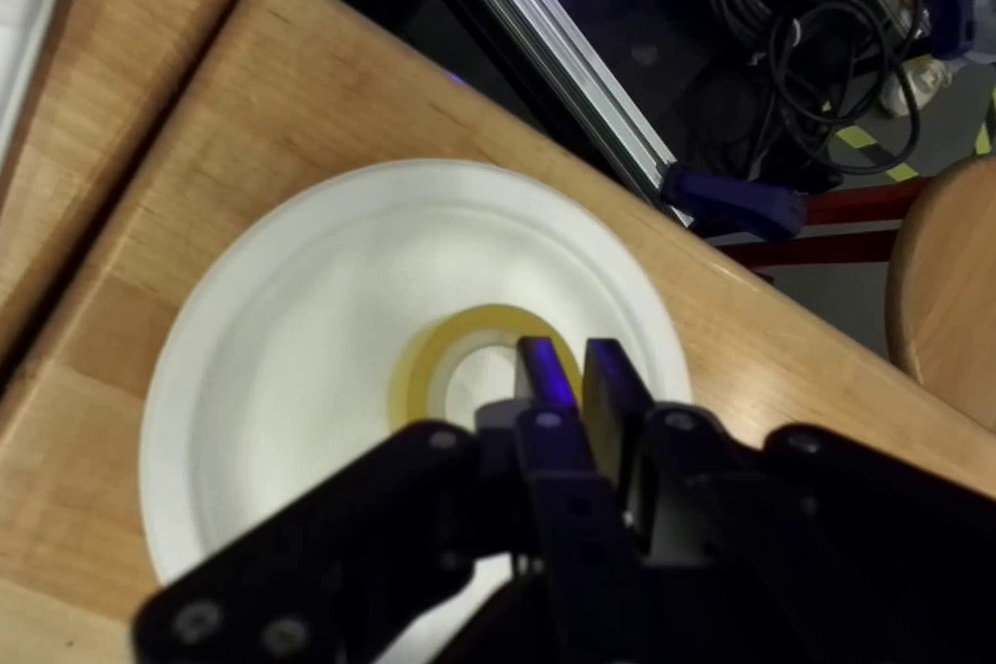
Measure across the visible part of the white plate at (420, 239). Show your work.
Real size ≈ 13.5 cm
Edge pixels: (144, 417), (625, 249)
Apparent size = sqrt((625 - 144)^2 + (417 - 249)^2) = 509 px
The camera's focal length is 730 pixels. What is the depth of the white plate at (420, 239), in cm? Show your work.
Depth = focal length * real size / apparent size = 730 * 13.5 / 509 = 19.4 cm
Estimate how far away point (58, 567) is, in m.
0.185
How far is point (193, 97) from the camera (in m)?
0.197
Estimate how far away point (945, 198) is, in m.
0.763
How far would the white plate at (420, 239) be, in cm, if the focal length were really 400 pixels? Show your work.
Depth = focal length * real size / apparent size = 400 * 13.5 / 509 = 10.6 cm
